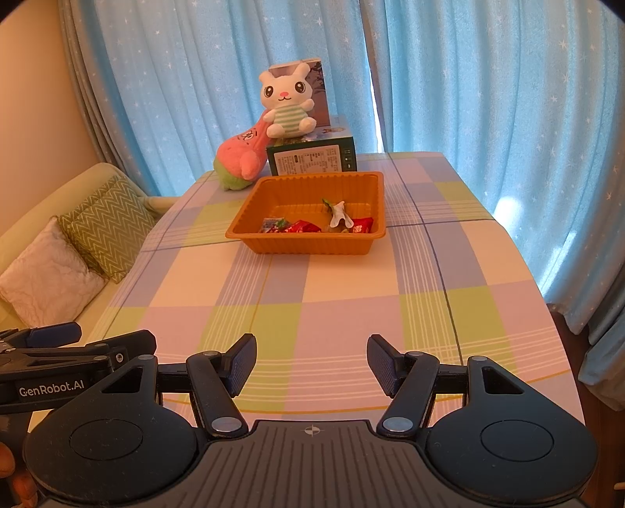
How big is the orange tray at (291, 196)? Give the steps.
Real size ~ 27.5 cm
Edge pixels: (236, 215), (384, 212)
Size in the image = sqrt((384 - 236)**2 + (215 - 212)**2) = 148 px
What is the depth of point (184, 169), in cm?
132.2
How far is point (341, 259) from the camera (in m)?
0.51
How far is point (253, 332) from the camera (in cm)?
42.2
